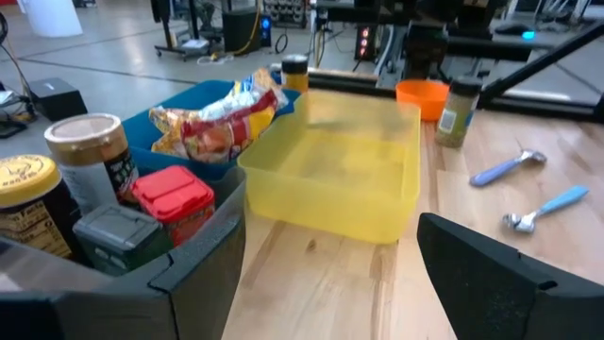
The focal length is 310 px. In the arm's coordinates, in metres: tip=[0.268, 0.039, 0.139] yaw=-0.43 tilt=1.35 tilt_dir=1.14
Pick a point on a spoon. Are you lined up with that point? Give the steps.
Spoon: pixel (521, 223)
Spot straight below the gripper: below the image
Gap right in the image ≈ 0.229 m
Gap up in the image ≈ 0.170 m
Image right, in the arm's axes = (cos(yaw), sin(yaw)) = (cos(-0.43), sin(-0.43)) = (0.909, -0.417)
Image up, in the arm's axes = (-sin(yaw), cos(yaw)) = (0.417, 0.909)
Move = gap right × image right + gap up × image up = 0.229 × (0.909, -0.417) + 0.170 × (0.417, 0.909) = (0.279, 0.059) m
New position = tip + move = (0.268, 0.039) + (0.279, 0.059) = (0.547, 0.098) m
Length of the move = √(0.279² + 0.059²) = 0.285 m
Lined up (within 0.02 m)? 0.285 ≥ 0.02, so no
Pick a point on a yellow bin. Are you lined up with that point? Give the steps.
Yellow bin: pixel (330, 164)
Spot straight below the gripper: below the image
Gap right in the image ≈ 0.028 m
Gap up in the image ≈ 0.299 m
Image right, in the arm's axes = (cos(yaw), sin(yaw)) = (cos(-0.43), sin(-0.43)) = (0.909, -0.417)
Image up, in the arm's axes = (-sin(yaw), cos(yaw)) = (0.417, 0.909)
Move = gap right × image right + gap up × image up = 0.028 × (0.909, -0.417) + 0.299 × (0.417, 0.909) = (0.150, 0.260) m
New position = tip + move = (0.268, 0.039) + (0.150, 0.260) = (0.418, 0.299) m
Length of the move = √(0.150² + 0.260²) = 0.300 m
Lined up (within 0.02 m)? 0.300 ≥ 0.02, so no
